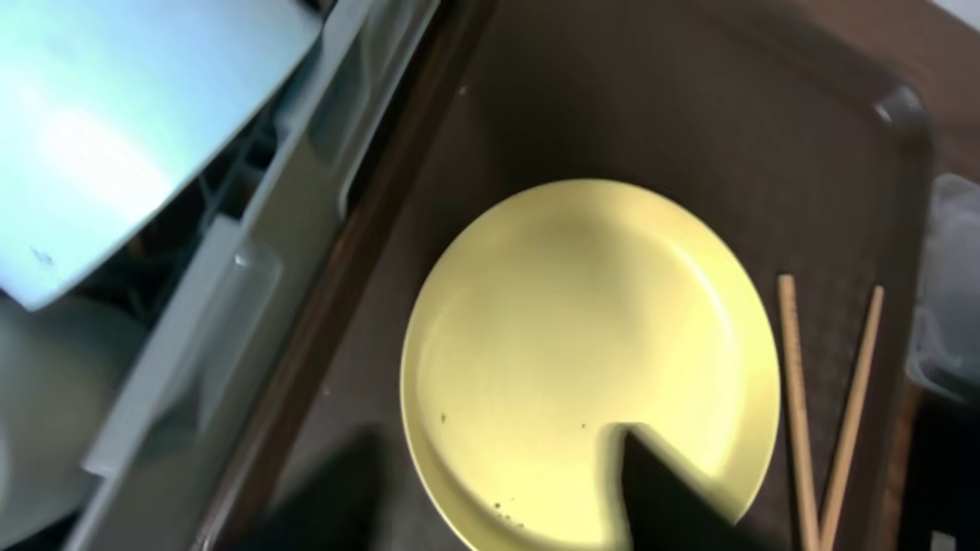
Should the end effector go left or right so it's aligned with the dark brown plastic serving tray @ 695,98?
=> right
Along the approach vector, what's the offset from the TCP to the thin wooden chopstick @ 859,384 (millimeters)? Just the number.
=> 149
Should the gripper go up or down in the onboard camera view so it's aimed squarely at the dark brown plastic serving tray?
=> up
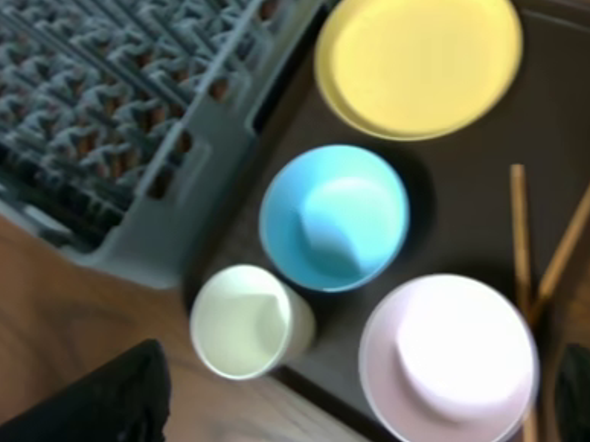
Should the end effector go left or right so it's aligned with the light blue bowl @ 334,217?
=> left
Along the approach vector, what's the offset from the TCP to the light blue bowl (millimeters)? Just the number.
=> 321
